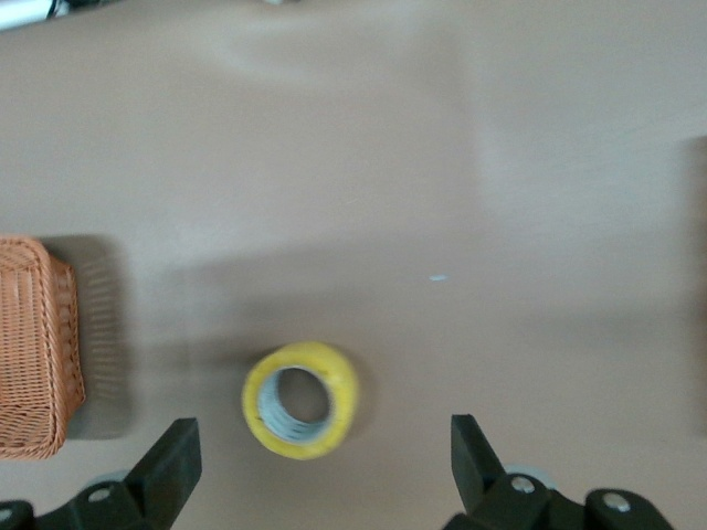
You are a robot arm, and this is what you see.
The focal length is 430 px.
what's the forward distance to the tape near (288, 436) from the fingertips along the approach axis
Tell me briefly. Roughly 25.7 centimeters.
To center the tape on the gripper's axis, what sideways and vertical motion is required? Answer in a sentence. Adjust 5.5 centimeters left and 14.5 centimeters down.
